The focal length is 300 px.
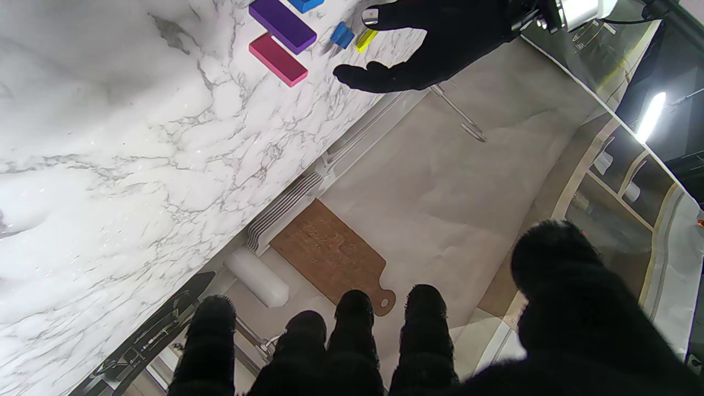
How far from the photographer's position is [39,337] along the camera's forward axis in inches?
11.07

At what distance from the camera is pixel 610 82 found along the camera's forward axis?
2.33 m

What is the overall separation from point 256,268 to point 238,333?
13.8 cm

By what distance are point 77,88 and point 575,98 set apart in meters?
1.38

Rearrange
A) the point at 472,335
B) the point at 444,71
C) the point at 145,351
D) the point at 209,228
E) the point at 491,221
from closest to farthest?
the point at 444,71, the point at 209,228, the point at 145,351, the point at 472,335, the point at 491,221

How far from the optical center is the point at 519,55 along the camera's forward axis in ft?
3.47

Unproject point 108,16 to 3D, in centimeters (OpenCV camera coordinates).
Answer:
(-10.4, -8.3, 13.1)

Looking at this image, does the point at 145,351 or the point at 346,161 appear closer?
the point at 145,351

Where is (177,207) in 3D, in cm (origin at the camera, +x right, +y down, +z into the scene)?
(-17.9, 0.5, 32.2)

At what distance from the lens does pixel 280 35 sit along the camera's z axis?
19.5cm

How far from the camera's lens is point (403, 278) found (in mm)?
732

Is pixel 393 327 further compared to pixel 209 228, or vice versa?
pixel 393 327

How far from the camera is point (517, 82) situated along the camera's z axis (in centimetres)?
103.0

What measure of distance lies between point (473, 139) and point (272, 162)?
0.69 meters

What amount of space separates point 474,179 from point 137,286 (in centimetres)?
83.1

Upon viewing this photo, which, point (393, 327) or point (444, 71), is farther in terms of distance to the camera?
point (393, 327)

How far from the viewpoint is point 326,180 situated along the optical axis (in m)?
0.78

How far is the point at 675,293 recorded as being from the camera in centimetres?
92.5

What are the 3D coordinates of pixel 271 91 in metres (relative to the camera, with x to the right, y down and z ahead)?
(-0.074, -0.113, 0.306)

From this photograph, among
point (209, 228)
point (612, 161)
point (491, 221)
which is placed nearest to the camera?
point (209, 228)

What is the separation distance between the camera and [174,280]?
20.18 inches

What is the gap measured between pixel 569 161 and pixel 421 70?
980mm

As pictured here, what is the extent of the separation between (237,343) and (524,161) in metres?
0.95
